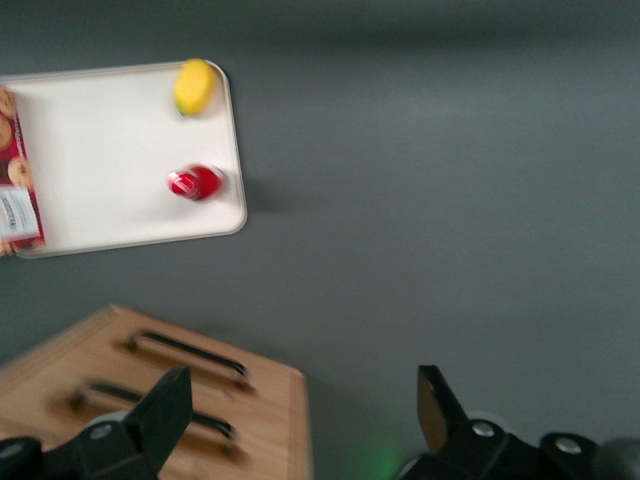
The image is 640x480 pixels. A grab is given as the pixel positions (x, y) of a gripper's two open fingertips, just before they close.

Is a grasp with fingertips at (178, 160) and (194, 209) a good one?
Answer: Yes

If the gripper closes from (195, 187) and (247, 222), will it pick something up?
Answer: No

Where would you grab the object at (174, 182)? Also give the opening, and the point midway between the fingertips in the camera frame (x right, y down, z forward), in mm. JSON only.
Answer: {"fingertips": [[194, 207], [195, 160]], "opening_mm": 58, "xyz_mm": [-163, -71, 484]}

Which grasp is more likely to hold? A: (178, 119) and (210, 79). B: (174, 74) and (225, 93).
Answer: B

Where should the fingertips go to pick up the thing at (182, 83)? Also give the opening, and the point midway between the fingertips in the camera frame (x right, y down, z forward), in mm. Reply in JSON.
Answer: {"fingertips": [[179, 115], [216, 68]], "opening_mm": 89, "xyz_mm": [-191, -225, 579]}

